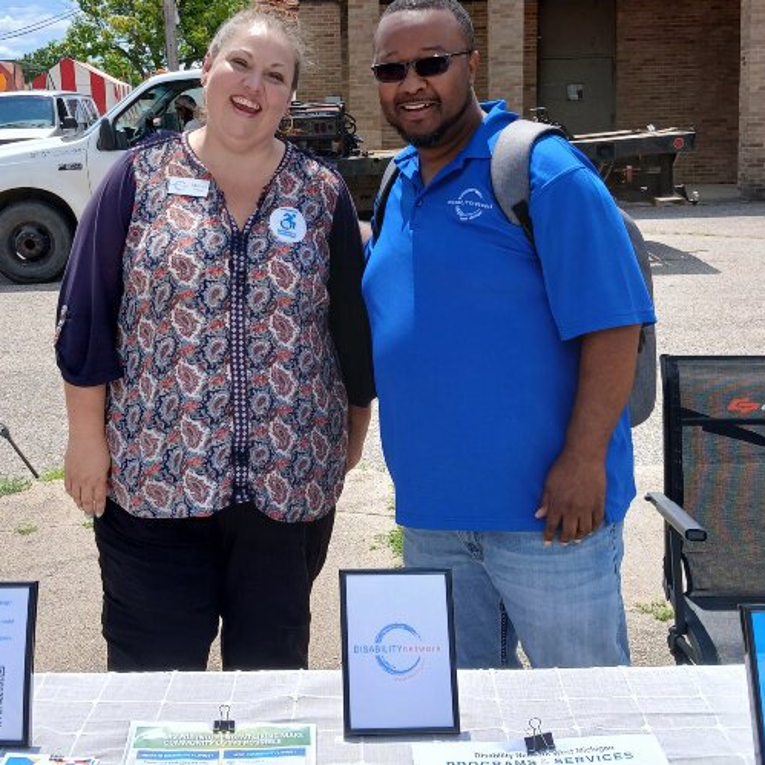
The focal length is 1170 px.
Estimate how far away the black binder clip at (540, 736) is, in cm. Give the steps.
Endpoints: (539, 718), (539, 754)
Physical span: about 5.3 cm
Span in pixels = 754 - 718 = 36 px
Distance from the camera = focal length * physical span / span in pixels = 1170 * 5.3 / 36 = 172.2 cm
